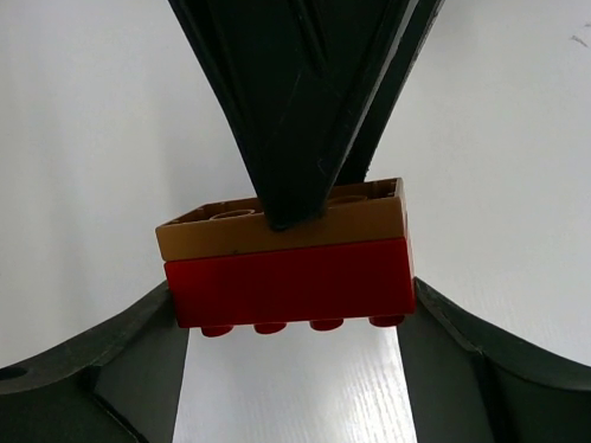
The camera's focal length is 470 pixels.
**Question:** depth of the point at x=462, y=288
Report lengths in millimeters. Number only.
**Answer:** 306

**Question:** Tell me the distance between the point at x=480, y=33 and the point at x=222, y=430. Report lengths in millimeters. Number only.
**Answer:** 327

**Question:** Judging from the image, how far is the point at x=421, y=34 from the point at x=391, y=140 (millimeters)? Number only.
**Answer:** 204

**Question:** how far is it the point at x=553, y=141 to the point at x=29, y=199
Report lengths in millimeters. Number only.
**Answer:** 372

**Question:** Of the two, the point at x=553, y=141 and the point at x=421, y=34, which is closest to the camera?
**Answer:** point at x=421, y=34

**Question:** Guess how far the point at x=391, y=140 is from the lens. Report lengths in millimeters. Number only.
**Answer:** 323

